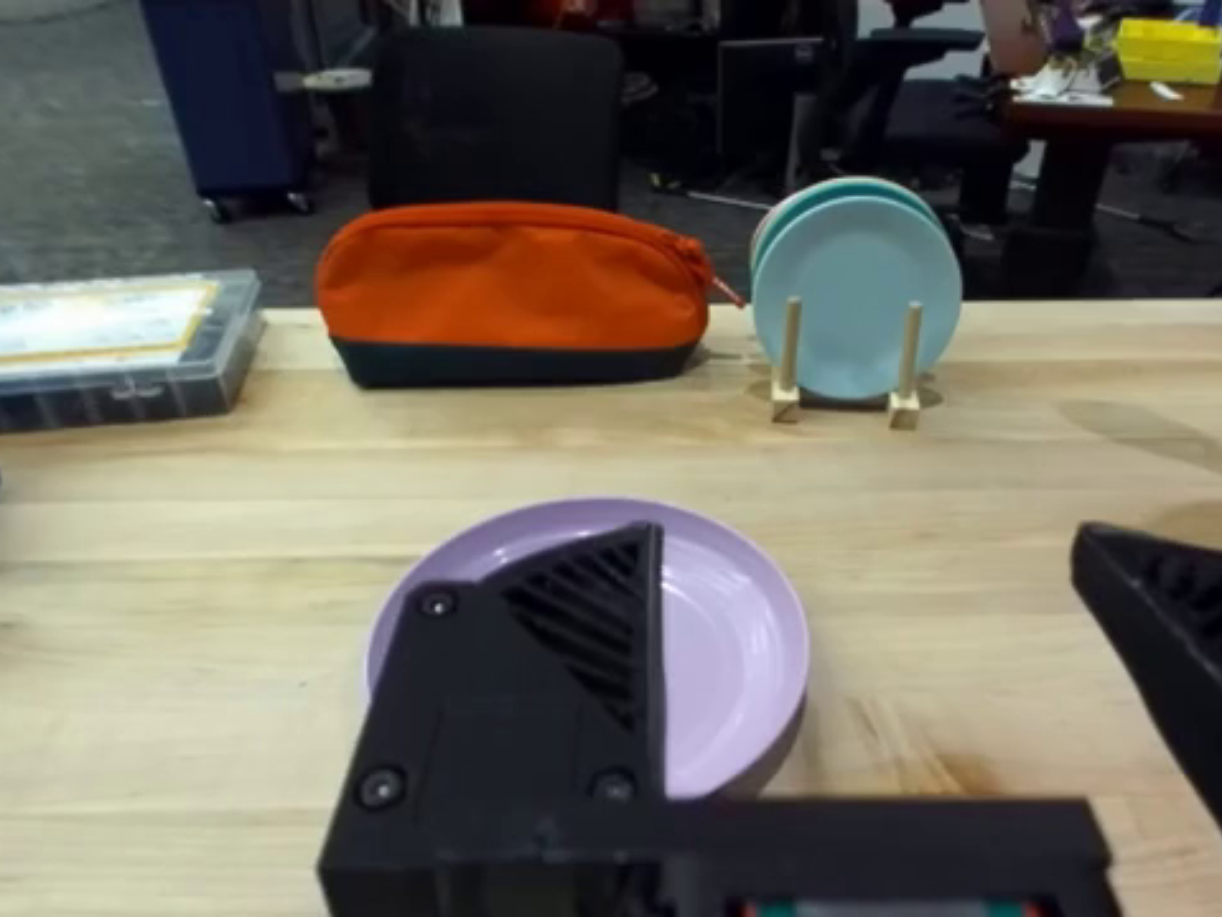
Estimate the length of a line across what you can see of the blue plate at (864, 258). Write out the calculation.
True span ≈ 11.5 cm
Edge pixels: (766, 352), (946, 241)
Apparent span = √((946 - 766)² + (352 - 241)²) = 211 px
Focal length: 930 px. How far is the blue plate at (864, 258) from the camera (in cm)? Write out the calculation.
Depth = focal length × true span / apparent span = 930 × 11.5 / 211 = 50.7 cm
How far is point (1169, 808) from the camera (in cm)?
33.8
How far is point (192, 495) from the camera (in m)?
0.493
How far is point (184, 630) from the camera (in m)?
0.413
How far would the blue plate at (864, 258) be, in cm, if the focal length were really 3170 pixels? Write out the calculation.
Depth = focal length × true span / apparent span = 3170 × 11.5 / 211 = 172.8 cm
